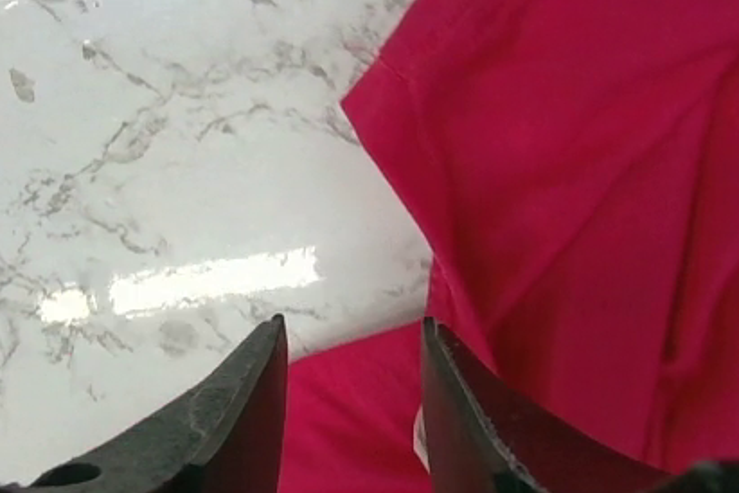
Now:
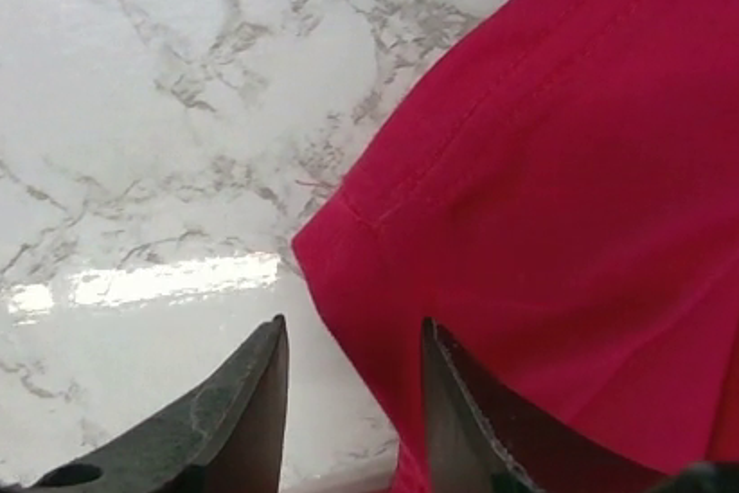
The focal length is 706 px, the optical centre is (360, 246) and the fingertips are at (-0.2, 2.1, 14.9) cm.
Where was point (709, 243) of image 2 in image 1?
[665, 80]
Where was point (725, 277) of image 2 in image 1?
[686, 116]
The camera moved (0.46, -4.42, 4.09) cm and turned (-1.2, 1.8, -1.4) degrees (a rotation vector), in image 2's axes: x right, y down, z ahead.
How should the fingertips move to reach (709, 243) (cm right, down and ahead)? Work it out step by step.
Match in image 1: (665, 80)
Lens distortion: small
With the camera's turn undone = (665, 80) rotated by (1.2, -1.8, 1.4) degrees = (645, 74)
Disparity in y = 74 − 243 = -169 px
Pixels from centre = 74 − 246 = -172 px
Depth = (focal length × move down − pixels from centre × move ahead) ÷ disparity = (706 × (-4.42) − (-172) × 4.09) ÷ (-169) = (-3120.52 − (-703.48)) ÷ (-169) = -2417.04 ÷ (-169) = 14.3 cm
Right of the camera = (x − centre x) × depth ÷ focal length = (709 − 360) × 14.3 ÷ 706 = 7.1 cm
Down from the camera = (y − centre y) × depth ÷ focal length = (243 − 246) × 14.3 ÷ 706 = -0.1 cm
From the fingertips = (right, down, depth) − fingertips = (7.1, -0.1, 14.3) − (-0.2, 2.1, 14.9) = (7.3, -2.2, -0.6) cm
Between the fingers? no
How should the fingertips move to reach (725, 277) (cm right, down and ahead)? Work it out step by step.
Match in image 1: (686, 116)
Lens distortion: small
With the camera's turn undone = (686, 116) rotated by (1.2, -1.8, 1.4) degrees = (664, 110)
Disparity in y = 110 − 277 = -167 px
Pixels from centre = 110 − 246 = -136 px
Depth = (focal length × move down − pixels from centre × move ahead) ÷ disparity = (706 × (-4.42) − (-136) × 4.09) ÷ (-167) = (-3120.52 − (-556.24)) ÷ (-167) = -2564.28 ÷ (-167) = 15.4 cm
Right of the camera = (x − centre x) × depth ÷ focal length = (725 − 360) × 15.4 ÷ 706 = 8.0 cm
Down from the camera = (y − centre y) × depth ÷ focal length = (277 − 246) × 15.4 ÷ 706 = 0.7 cm
From the fingertips = (right, down, depth) − fingertips = (8.0, 0.7, 15.4) − (-0.2, 2.1, 14.9) = (8.2, -1.4, 0.5) cm
Between the fingers? no
